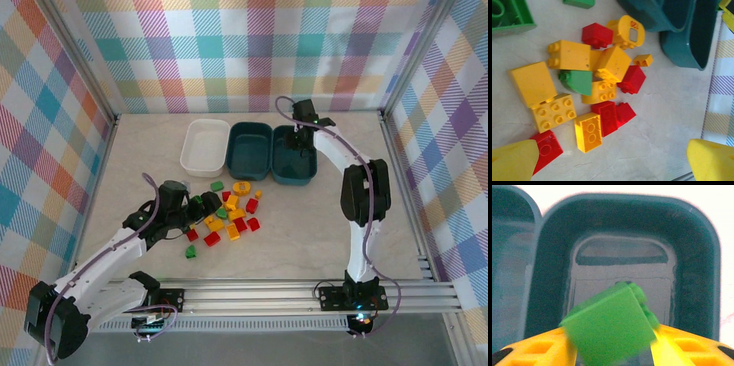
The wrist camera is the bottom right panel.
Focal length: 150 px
1. Need to know: does aligning with the teal tray near (698, 260) require a leftward move of the jaws? Return JSON.
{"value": false}
2. how far is the hand from the tilted green brick near (611, 332) at the finger tips
(in mm) Return JSON.
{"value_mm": 25}
3. How far should the end effector advance along its axis to be level with the teal tray near (698, 260)? (in mm) Return JSON.
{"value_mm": 75}
4. Based on the wrist camera, what up or down move of the end effector aligns it with the teal tray near (698, 260)? (in mm) Return JSON. Positive means down.
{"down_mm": -20}
